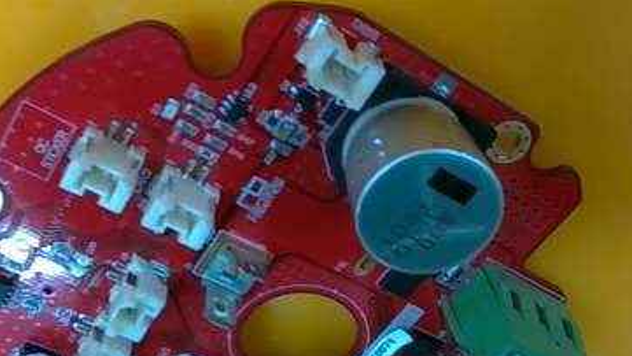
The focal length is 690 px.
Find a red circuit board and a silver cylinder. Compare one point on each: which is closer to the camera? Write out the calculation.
Red circuit board: at (63, 262), depth ≈ 9.5 cm
Silver cylinder: at (419, 188), depth ≈ 7.4 cm
Compare the depths: 7.4 < 9.5
Closer: silver cylinder
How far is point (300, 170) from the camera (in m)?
0.09
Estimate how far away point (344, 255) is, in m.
0.10
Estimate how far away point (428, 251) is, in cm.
7.7
